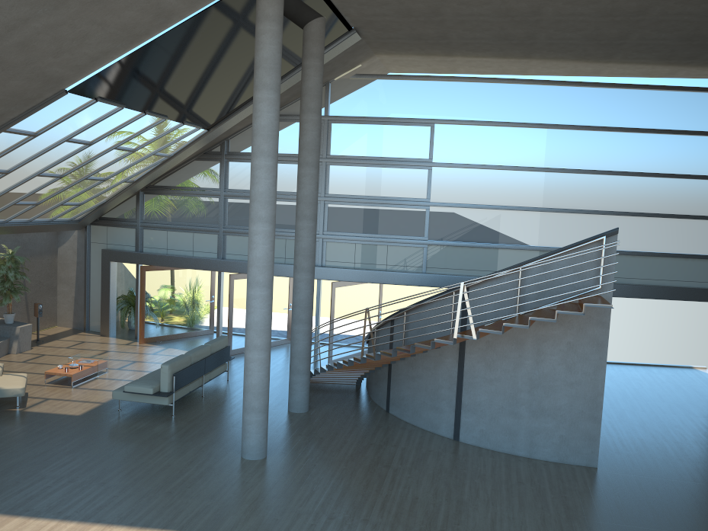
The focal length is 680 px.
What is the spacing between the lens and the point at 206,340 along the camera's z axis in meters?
17.8

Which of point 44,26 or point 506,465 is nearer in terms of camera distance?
point 44,26

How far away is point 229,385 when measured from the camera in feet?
45.0

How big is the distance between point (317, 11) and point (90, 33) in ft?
12.8

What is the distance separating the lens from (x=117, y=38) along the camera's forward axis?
921 centimetres

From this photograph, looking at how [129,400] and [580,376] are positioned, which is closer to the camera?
[580,376]

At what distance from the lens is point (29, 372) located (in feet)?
45.7

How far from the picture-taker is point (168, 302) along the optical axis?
17500mm

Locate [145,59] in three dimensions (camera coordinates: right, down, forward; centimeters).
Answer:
(-309, -307, 1009)

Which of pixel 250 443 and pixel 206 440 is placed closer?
pixel 250 443

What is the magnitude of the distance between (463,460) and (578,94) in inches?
353

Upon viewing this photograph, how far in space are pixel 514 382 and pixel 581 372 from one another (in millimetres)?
1013

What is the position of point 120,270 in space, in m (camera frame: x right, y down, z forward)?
(-6.81, 0.16, 19.80)

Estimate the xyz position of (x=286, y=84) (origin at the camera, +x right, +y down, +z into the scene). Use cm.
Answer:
(-138, -375, 1399)

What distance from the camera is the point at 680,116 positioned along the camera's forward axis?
15019 millimetres

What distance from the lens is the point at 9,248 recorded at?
1665 cm

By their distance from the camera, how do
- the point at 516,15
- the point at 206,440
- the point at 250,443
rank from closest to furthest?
the point at 250,443, the point at 206,440, the point at 516,15

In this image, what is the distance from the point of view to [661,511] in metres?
8.78

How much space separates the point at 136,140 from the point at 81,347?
577 cm

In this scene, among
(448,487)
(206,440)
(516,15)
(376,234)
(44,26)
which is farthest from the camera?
(376,234)

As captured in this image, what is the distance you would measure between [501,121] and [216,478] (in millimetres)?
10017

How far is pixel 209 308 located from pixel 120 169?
5088 millimetres

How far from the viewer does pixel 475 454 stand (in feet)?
34.5
